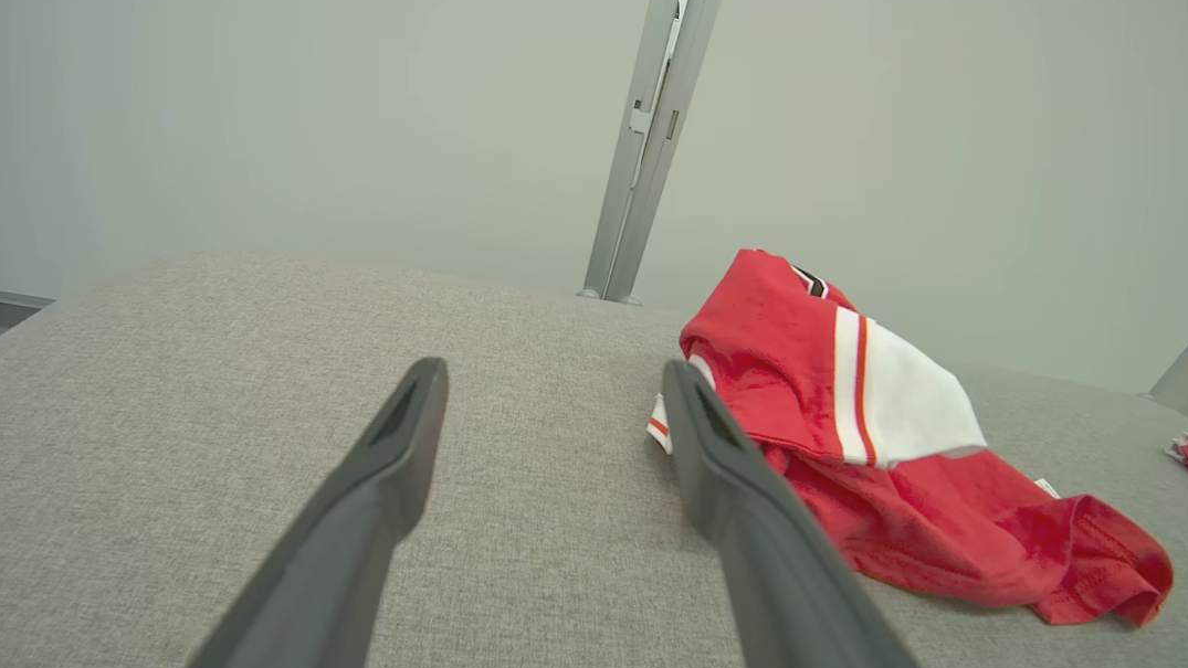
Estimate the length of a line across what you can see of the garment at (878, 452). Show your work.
True size ≈ 24.0 cm
Edge pixels: (702, 309), (1086, 621)
Apparent size = √((1086 - 702)² + (621 - 309)²) = 495 px
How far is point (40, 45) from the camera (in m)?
0.634
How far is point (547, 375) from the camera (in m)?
0.342
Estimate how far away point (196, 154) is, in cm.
70.2
